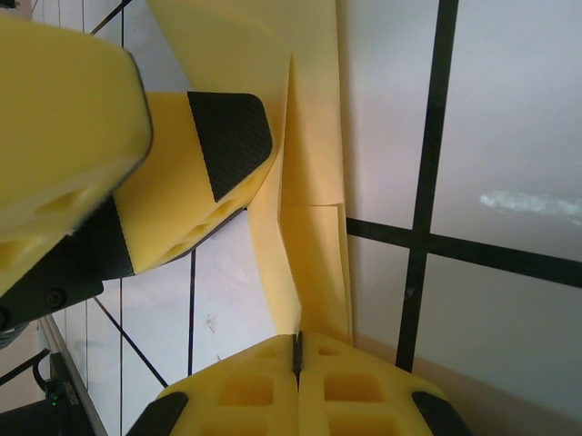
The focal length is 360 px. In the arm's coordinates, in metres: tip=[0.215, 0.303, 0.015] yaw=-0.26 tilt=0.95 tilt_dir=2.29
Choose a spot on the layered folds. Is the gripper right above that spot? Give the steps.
Layered folds: pixel (314, 237)
Spot straight below the gripper: (317, 347)
Error right in the image: about 0.003 m
Error up in the image: about 0.031 m
Image right, in the arm's axes = (cos(yaw), sin(yaw)) = (cos(-0.26), sin(-0.26)) = (0.966, -0.257)
Image up, in the arm's axes = (-sin(yaw), cos(yaw)) = (0.257, 0.966)
Move = error right * image right + error up * image up = 0.003 * (0.966, -0.257) + 0.031 * (0.257, 0.966) = (0.011, 0.029) m
Target = tip + move = (0.215, 0.303) + (0.011, 0.029) = (0.226, 0.332) m
Length of the move = sqrt(0.011^2 + 0.029^2) = 0.031 m
Lined up (within 0.02 m)? 0.031 >= 0.02, so no
